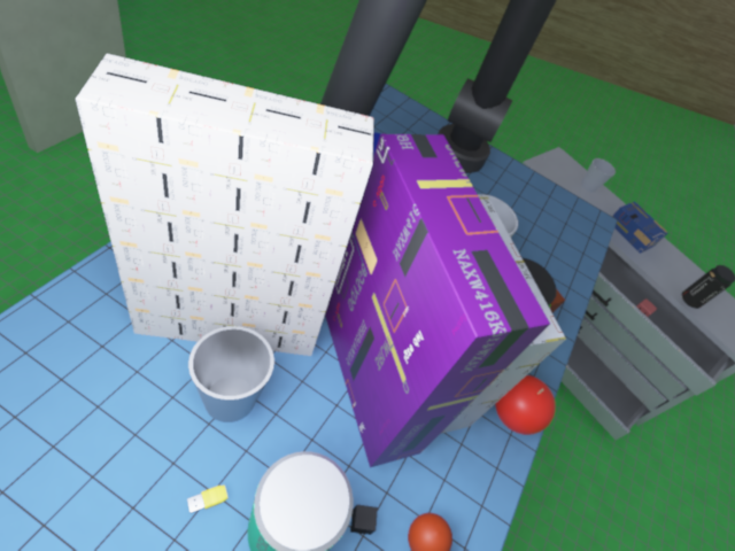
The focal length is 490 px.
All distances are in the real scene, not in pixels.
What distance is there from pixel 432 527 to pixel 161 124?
0.398 m

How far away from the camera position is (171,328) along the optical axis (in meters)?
0.524

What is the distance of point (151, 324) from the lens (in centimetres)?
51.7

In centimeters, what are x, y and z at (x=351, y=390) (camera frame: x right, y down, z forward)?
(-1.6, 12.5, 53.3)

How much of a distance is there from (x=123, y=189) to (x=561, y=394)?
1.528m

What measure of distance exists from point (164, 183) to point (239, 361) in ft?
0.690

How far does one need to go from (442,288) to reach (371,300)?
133 millimetres

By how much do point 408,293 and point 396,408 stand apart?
0.361ft

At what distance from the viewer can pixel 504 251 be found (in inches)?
13.62

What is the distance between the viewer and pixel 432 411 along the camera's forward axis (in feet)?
1.318

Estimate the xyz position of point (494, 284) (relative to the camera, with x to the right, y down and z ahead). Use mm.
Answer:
(85, 6, 325)

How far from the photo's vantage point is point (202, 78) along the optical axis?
352mm

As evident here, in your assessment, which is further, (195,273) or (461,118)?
(461,118)

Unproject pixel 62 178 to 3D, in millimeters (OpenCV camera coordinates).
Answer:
(-976, -311, 1630)

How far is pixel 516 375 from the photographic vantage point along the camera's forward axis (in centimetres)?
44.5

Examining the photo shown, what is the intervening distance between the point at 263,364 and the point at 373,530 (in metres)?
0.185

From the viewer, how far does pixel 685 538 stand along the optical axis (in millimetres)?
1380

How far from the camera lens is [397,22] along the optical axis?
0.402 m

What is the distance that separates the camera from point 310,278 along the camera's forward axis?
0.449 metres
